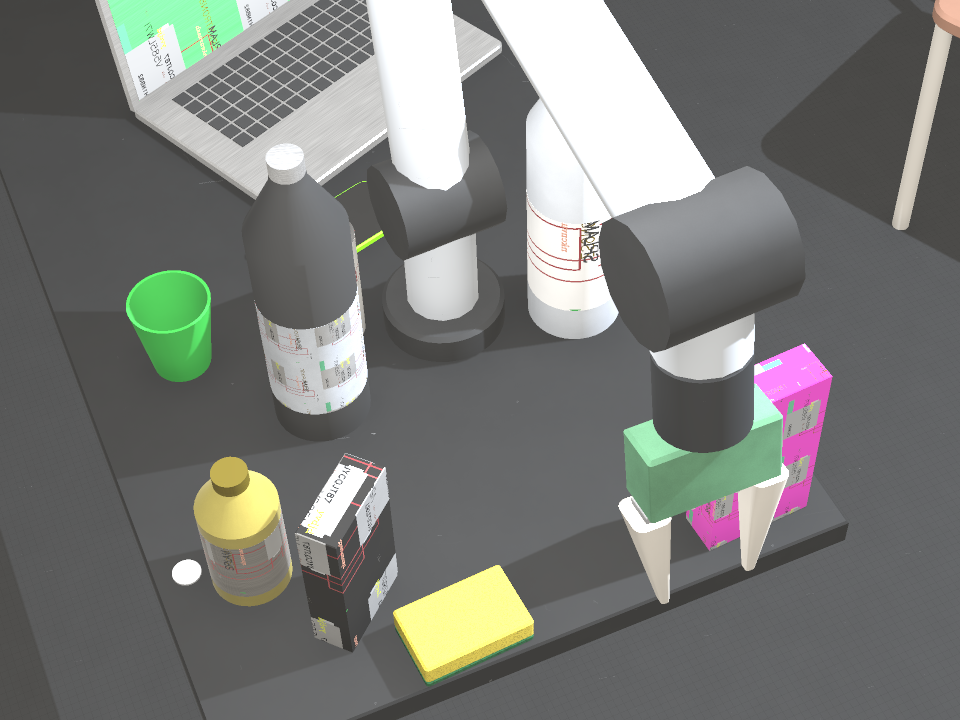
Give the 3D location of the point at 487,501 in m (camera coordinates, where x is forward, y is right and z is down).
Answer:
(1.534, 0.007, 0.124)

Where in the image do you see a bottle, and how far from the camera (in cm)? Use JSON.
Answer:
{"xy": [243, 534], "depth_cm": 139.5}

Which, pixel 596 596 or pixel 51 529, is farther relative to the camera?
pixel 51 529

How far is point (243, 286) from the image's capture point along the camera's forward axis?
1705 millimetres

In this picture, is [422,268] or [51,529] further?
[51,529]

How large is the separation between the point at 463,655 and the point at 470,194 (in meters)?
0.393

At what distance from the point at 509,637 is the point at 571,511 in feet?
0.490

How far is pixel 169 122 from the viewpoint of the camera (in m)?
1.840

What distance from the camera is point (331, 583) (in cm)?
136.6

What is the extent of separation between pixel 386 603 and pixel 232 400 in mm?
266

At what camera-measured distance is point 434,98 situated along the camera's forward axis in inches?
56.69

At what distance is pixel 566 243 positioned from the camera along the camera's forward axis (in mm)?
1551

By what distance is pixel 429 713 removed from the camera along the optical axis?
7.873 ft

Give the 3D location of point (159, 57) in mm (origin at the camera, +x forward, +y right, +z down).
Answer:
(1846, -338, -319)

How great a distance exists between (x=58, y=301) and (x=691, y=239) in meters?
0.851

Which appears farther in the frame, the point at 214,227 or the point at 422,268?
the point at 214,227

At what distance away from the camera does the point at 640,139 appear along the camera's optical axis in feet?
3.534

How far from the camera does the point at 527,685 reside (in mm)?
2423

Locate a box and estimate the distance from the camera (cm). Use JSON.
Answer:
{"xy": [348, 551], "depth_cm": 135.0}
